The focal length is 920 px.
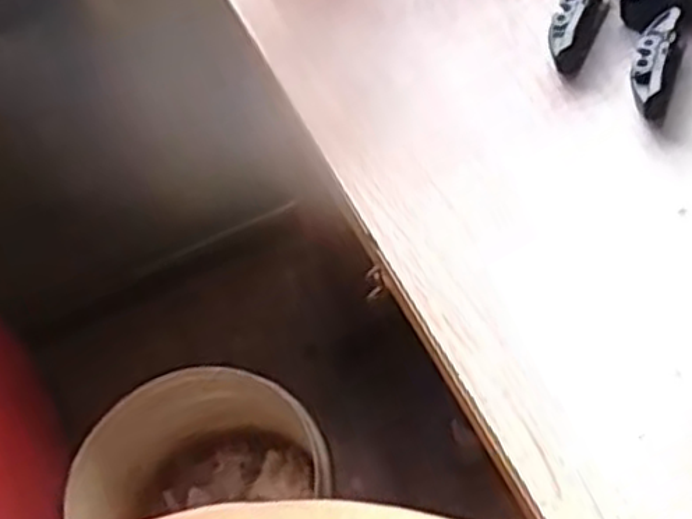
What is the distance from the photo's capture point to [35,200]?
119.1 centimetres

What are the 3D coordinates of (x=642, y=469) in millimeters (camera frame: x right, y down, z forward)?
(130, 92, 394)

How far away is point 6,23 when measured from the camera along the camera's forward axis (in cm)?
100.8

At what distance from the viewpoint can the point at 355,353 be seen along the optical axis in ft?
4.158

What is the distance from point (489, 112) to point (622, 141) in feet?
0.245

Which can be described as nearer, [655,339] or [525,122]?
[655,339]

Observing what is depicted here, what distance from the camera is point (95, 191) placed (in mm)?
1199

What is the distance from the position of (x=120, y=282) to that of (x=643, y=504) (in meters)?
0.993

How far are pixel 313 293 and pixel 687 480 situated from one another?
35.02 inches

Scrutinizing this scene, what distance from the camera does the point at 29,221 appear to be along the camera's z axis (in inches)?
47.60

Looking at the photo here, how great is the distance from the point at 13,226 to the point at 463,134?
33.87 inches

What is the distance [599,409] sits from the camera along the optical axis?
40.9cm

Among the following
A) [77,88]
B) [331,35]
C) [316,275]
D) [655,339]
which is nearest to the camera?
[655,339]

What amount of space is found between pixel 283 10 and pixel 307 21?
0.017 meters

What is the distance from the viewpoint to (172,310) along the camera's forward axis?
1289 mm

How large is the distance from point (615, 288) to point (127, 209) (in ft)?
2.913

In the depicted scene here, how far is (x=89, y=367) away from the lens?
4.261 ft

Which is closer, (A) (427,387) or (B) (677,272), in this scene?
(B) (677,272)

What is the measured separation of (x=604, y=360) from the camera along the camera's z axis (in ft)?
1.377

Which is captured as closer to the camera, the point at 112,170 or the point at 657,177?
the point at 657,177

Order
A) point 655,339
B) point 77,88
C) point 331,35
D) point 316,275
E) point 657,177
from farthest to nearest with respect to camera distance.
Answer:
point 316,275, point 77,88, point 331,35, point 657,177, point 655,339

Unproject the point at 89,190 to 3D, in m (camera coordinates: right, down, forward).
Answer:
(-0.320, -0.088, 1.196)

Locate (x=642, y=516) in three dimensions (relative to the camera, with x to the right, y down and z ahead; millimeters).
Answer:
(127, 110, 384)
